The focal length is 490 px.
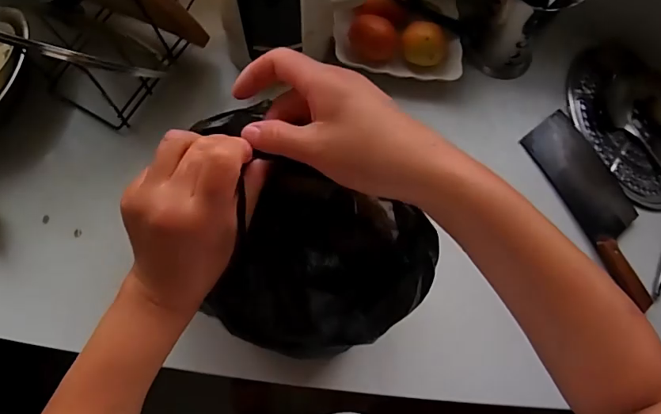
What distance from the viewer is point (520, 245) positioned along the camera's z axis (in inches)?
10.23

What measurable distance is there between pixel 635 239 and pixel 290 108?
0.583 metres

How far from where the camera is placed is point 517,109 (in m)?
0.674

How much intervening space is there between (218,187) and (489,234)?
0.153m

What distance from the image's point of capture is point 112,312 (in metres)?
0.310

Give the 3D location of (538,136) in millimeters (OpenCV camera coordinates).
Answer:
(301, -112, 661)

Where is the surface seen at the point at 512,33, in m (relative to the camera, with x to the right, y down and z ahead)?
(0.253, -0.246, 0.612)

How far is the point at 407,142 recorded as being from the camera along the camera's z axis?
25.9 cm

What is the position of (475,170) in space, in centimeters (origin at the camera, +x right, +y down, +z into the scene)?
(8.1, -2.2, 26.4)

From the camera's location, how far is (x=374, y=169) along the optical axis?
0.263 meters

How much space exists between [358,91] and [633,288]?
548mm

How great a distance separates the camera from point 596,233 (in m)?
0.622

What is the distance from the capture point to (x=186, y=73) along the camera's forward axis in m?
0.660

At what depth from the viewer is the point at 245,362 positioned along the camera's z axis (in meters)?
0.531

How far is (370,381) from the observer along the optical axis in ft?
1.717
